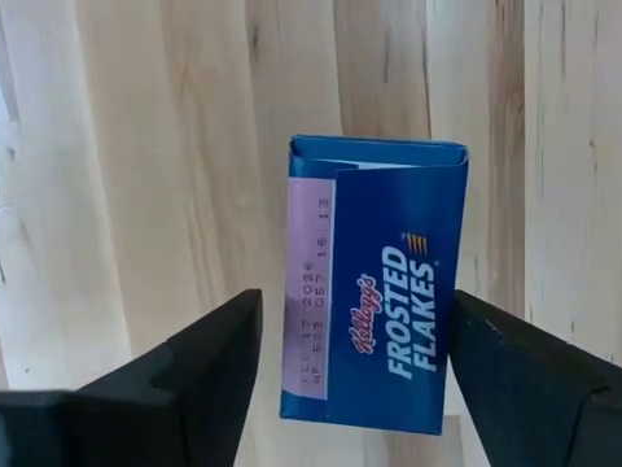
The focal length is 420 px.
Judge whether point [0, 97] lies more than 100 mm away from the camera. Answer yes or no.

Yes

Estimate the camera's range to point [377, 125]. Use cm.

Looks like 20.9 cm.

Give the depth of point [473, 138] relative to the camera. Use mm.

I'd say 204 mm.

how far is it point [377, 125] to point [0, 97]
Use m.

Roughly 0.209 m.

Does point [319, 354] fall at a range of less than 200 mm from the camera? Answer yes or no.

Yes

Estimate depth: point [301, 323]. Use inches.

Approximately 4.0 in.

